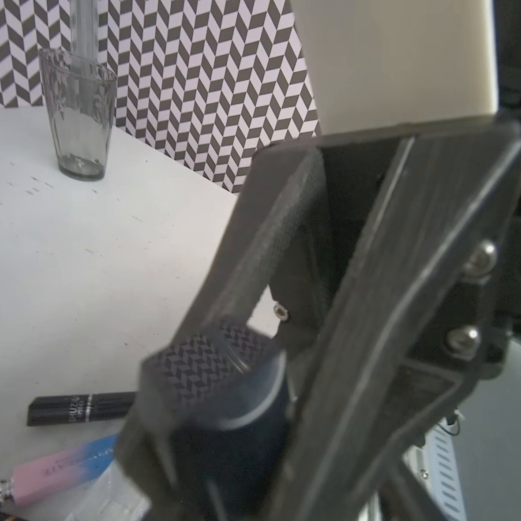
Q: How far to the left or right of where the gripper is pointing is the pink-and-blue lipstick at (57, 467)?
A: 16 cm left
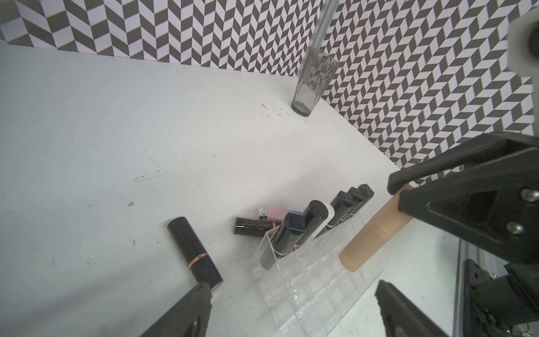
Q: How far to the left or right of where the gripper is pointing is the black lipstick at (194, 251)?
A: 10 cm left
